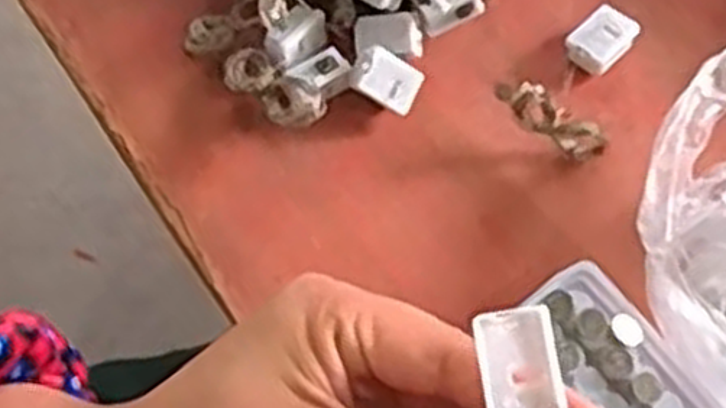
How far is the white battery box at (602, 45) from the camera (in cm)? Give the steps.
Opposite edges: (574, 66), (627, 16)
Physical size: about 3.1 cm
Apparent size = sqrt((627 - 574)^2 + (66 - 16)^2) = 73 px
Focal length: about 1100 px
Distance from the camera = focal length * physical size / apparent size = 1100 * 3.1 / 73 = 46.7 cm
